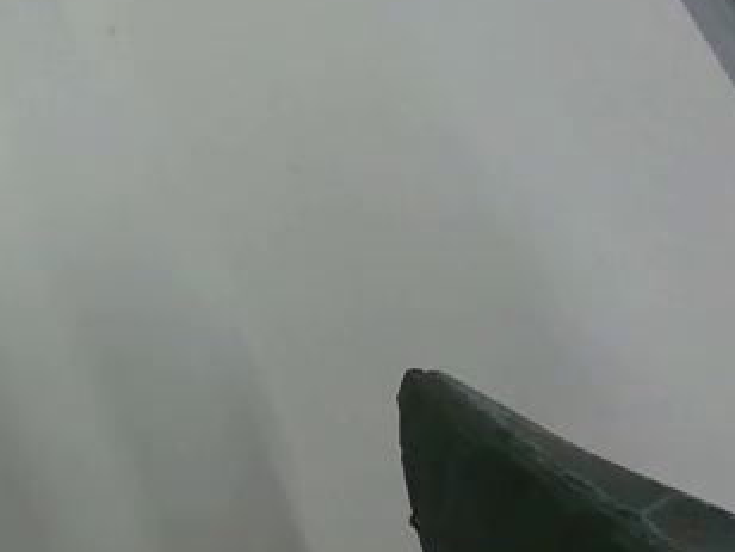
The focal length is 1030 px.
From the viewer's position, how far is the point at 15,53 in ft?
0.734

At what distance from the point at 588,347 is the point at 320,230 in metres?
0.063

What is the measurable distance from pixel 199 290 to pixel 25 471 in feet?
0.174

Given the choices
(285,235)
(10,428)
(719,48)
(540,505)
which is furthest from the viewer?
(719,48)

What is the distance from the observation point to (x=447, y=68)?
260 mm

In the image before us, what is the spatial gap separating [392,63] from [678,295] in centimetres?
8.3

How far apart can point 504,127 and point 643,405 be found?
0.070 m

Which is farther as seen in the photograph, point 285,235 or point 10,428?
point 285,235

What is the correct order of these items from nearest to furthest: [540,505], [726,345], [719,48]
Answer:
[540,505] < [726,345] < [719,48]

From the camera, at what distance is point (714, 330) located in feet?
0.833

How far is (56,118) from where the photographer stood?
0.724ft

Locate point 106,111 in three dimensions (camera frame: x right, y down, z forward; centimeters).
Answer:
(-5.8, -3.7, 22.5)

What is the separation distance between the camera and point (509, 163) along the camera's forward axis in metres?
0.255

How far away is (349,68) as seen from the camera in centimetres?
25.1

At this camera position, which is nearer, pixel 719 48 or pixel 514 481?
pixel 514 481

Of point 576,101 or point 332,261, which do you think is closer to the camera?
point 332,261

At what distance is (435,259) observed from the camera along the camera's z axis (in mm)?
238

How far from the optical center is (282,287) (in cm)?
22.3

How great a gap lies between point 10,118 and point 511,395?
0.123 metres

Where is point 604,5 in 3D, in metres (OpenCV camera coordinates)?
(0.058, -0.068, 0.283)

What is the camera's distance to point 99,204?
0.216m

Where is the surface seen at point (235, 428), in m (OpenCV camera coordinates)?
(-0.027, 0.031, 0.207)

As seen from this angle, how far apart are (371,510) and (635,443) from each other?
6.1cm
